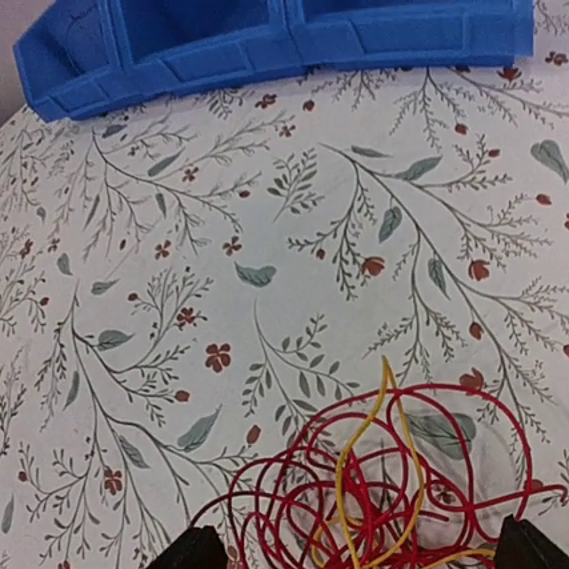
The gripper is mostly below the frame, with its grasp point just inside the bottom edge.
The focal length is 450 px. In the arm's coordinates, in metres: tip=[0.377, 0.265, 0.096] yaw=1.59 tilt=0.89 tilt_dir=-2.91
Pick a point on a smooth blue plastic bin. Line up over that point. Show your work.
Smooth blue plastic bin: at (247, 29)
Where the gripper would land: (402, 531)
Offset right in the picture ≈ -0.080 m
Offset up in the picture ≈ 0.301 m
Picture right, in the arm's axes = (cos(yaw), sin(yaw)) = (cos(1.59), sin(1.59)) = (-0.019, 1.000)
Picture up, in the arm's axes = (-sin(yaw), cos(yaw)) = (-1.000, -0.019)
Move = offset right × picture right + offset up × picture up = -0.080 × (-0.019, 1.000) + 0.301 × (-1.000, -0.019) = (-0.299, -0.086) m
Target = tip + move = (0.377, 0.265) + (-0.299, -0.086) = (0.078, 0.179) m
Distance to move = √((-0.299)² + (-0.086)²) = 0.311 m
Lined up already (within 0.02 m)? 0.311 ≥ 0.02, so no
